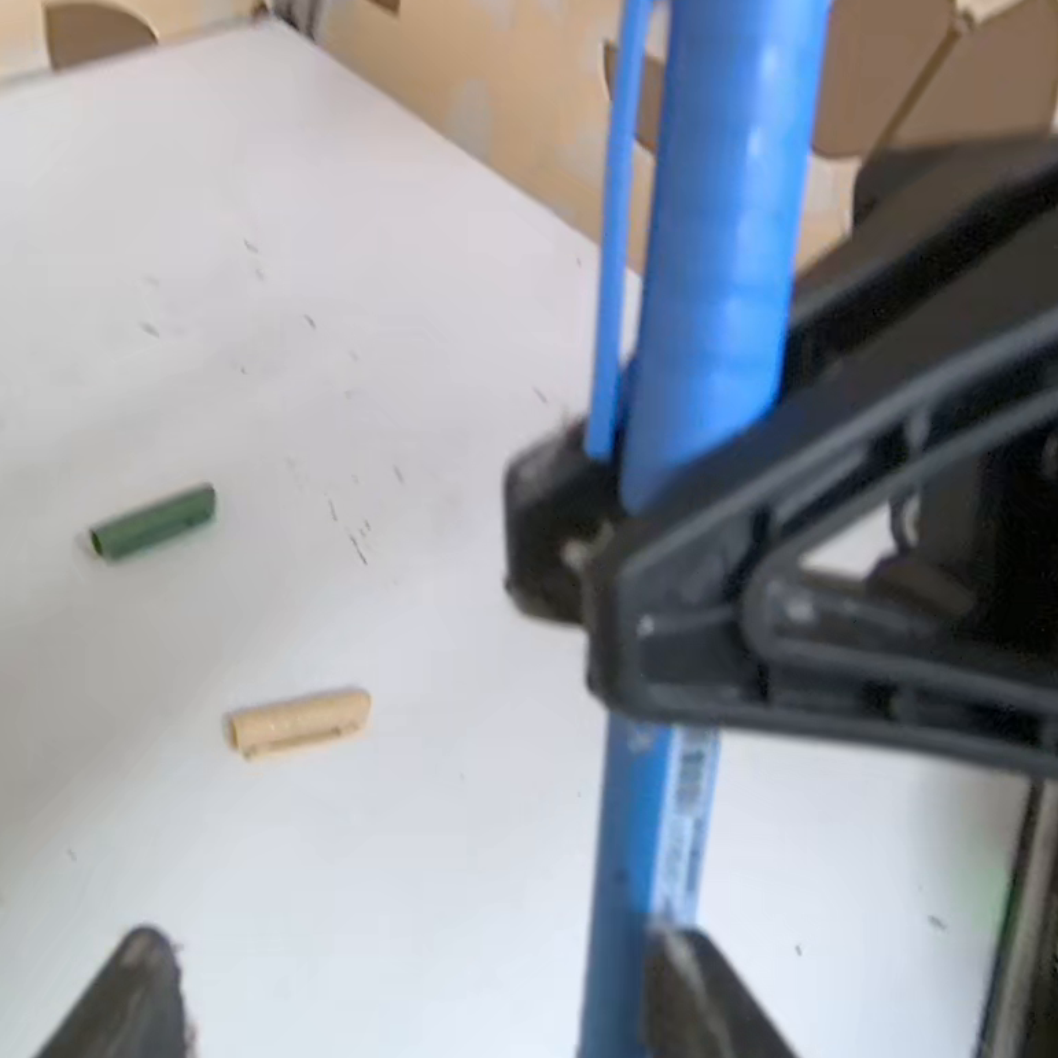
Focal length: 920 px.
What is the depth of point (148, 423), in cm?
45.2
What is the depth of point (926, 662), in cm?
8.5
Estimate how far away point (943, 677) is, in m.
0.085
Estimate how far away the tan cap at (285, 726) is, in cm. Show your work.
Actual size: about 5.9 cm
Edges: (229, 740), (371, 705)
Apparent size = sqrt((371 - 229)^2 + (740 - 705)^2) = 146 px
Depth = focal length * actual size / apparent size = 920 * 5.9 / 146 = 37.2 cm
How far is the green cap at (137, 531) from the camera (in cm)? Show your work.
Actual size: about 5.8 cm
Edges: (89, 550), (217, 501)
Apparent size = sqrt((217 - 89)^2 + (550 - 501)^2) = 137 px
Depth = focal length * actual size / apparent size = 920 * 5.8 / 137 = 38.9 cm
